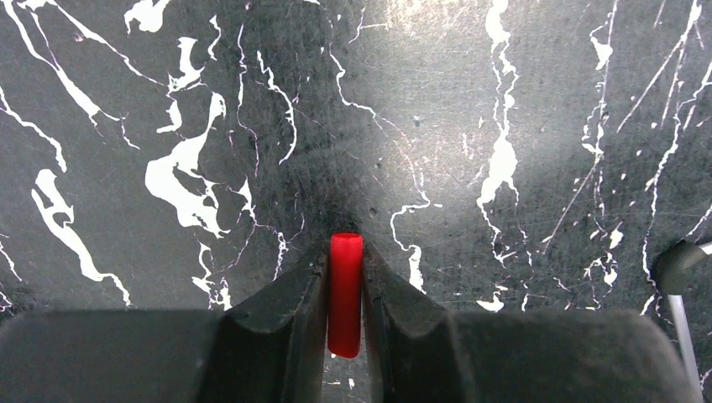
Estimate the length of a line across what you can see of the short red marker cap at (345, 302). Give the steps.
Physical size ≈ 4.2 cm
Edges: (344, 357), (347, 232)
Size in the image = √((347 - 344)² + (357 - 232)²) = 125 px
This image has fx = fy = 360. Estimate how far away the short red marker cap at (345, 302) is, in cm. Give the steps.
Depth = focal length × physical size / size in the image = 360 × 4.2 / 125 = 12.1 cm
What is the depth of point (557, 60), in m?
0.127
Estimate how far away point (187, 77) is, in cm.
12.4
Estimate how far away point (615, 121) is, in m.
0.138
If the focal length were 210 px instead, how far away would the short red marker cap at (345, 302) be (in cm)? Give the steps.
Depth = focal length × physical size / size in the image = 210 × 4.2 / 125 = 7.1 cm
